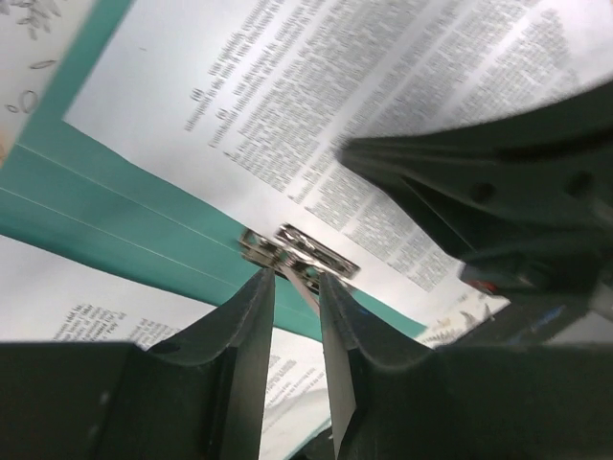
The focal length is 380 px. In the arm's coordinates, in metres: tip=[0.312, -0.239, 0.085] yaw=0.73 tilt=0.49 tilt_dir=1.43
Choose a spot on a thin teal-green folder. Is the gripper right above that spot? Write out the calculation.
Thin teal-green folder: at (75, 200)
Going straight down, the gripper lands at: (251, 208)
Gap right in the picture ≈ -0.079 m
Gap up in the picture ≈ 0.018 m
Picture right, in the arm's axes = (cos(yaw), sin(yaw)) = (cos(0.73), sin(0.73)) = (0.745, 0.667)
Picture up, in the arm's axes = (-sin(yaw), cos(yaw)) = (-0.667, 0.745)
Move = gap right * picture right + gap up * picture up = -0.079 * (0.745, 0.667) + 0.018 * (-0.667, 0.745) = (-0.071, -0.039) m
Goal = tip + move = (0.312, -0.239) + (-0.071, -0.039) = (0.241, -0.278) m
Distance to move = sqrt((-0.071)^2 + (-0.039)^2) = 0.081 m
Lined up (within 0.02 m)? 0.081 >= 0.02, so no
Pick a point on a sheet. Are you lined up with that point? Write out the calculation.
Sheet: at (58, 299)
Going straight down, the gripper lands at: (251, 208)
Gap right in the picture ≈ -0.102 m
Gap up in the picture ≈ -0.035 m
Picture right, in the arm's axes = (cos(yaw), sin(yaw)) = (cos(0.73), sin(0.73)) = (0.745, 0.667)
Picture up, in the arm's axes = (-sin(yaw), cos(yaw)) = (-0.667, 0.745)
Move = gap right * picture right + gap up * picture up = -0.102 * (0.745, 0.667) + (-0.035) * (-0.667, 0.745) = (-0.053, -0.094) m
Goal = tip + move = (0.312, -0.239) + (-0.053, -0.094) = (0.259, -0.333) m
Distance to move = sqrt((-0.053)^2 + (-0.094)^2) = 0.108 m
Lined up (within 0.02 m)? 0.108 >= 0.02, so no
